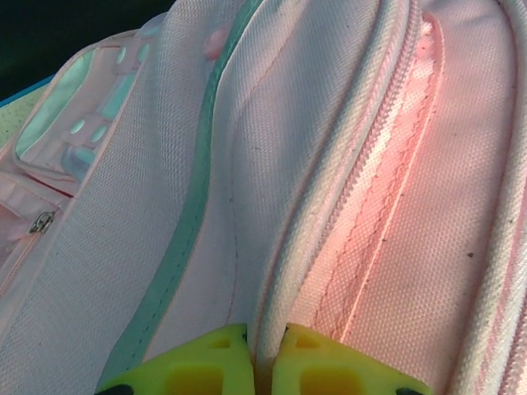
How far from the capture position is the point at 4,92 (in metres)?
0.411

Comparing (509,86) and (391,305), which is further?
(509,86)

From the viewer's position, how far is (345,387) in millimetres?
68

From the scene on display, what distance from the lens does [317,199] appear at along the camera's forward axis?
0.085 meters

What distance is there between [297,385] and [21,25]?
44.0cm

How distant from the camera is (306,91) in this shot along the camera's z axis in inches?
4.01

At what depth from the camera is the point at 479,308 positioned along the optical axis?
0.284ft

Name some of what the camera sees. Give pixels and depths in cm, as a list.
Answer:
- bag (337, 164): 8.8 cm

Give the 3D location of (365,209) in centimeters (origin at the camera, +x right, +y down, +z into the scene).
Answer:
(2.6, 0.3, 10.0)

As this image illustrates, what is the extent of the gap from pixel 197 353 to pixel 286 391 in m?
0.021

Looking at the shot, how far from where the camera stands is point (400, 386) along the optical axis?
0.204ft

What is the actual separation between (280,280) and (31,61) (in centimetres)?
44.0

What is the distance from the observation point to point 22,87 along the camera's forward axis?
41.9 cm

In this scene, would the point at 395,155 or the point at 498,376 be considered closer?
the point at 498,376

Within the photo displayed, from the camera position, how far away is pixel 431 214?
102mm

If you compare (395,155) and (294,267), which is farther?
(395,155)

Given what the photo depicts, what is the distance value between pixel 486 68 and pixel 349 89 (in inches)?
2.24

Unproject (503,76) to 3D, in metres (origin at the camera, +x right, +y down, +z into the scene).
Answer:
(0.073, -0.037, 0.117)
